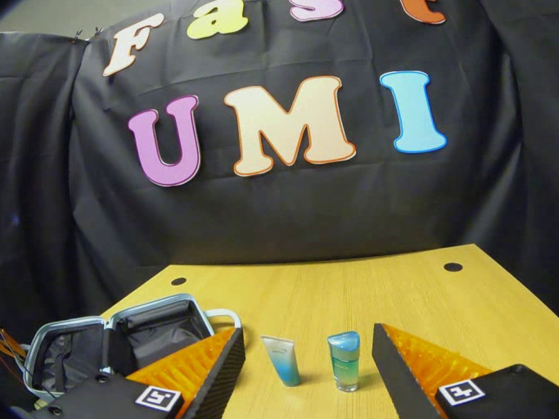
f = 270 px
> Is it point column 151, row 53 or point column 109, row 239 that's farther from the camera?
point column 109, row 239
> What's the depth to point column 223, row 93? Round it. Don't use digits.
thirty-one inches
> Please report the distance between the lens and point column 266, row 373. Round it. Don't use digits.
fifteen inches
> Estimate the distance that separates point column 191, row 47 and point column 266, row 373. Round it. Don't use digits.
forty-five inches
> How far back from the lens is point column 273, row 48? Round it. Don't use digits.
twenty-nine inches
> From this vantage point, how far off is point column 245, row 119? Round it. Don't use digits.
thirty-one inches
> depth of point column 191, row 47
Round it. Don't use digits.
thirty-one inches
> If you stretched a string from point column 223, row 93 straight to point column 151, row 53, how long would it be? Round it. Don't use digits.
eighteen inches
